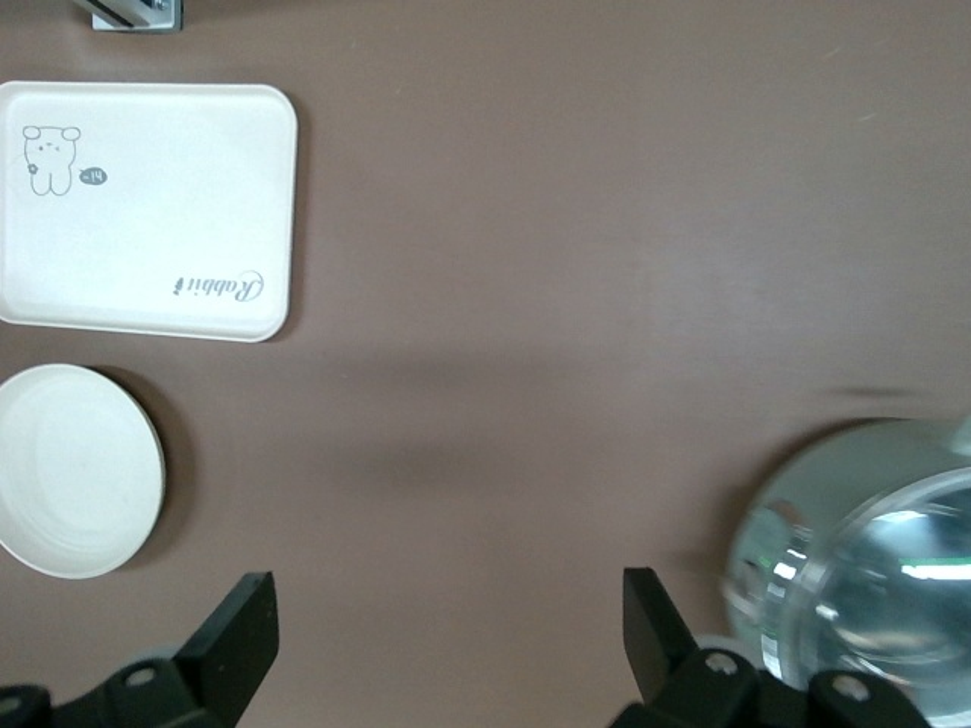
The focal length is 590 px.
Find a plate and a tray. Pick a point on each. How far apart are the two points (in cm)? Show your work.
Plate: pixel (82, 463), depth ~ 55.5 cm
Tray: pixel (146, 193), depth ~ 52.5 cm
Gap across the image ~ 26.1 cm
Depth gap = 55.5 - 52.5 = 3.0 cm
Total distance = sqrt(gap across the image**2 + depth gap**2) = sqrt(26.1**2 + 3.0**2) = 26.3 cm
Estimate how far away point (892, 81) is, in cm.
43.1
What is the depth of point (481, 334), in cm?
49.1
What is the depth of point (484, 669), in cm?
51.0
